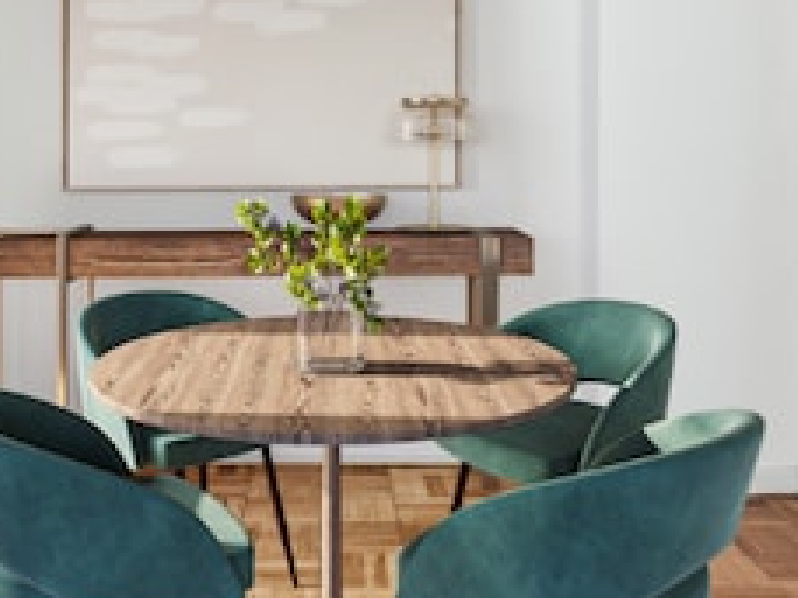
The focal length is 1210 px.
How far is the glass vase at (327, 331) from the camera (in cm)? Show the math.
Edges: (331, 277), (331, 374)
Physical size ≈ 21.4 cm
Apparent size = 374 - 277 = 97 px
Distance from the camera = focal length · physical size / apparent size = 1210 · 21.4 / 97 = 266.9 cm
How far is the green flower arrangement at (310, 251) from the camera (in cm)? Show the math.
Edges: (245, 257), (386, 257)
Physical size ≈ 29.9 cm
Apparent size = 386 - 245 = 141 px
Distance from the camera = focal length · physical size / apparent size = 1210 · 29.9 / 141 = 256.6 cm
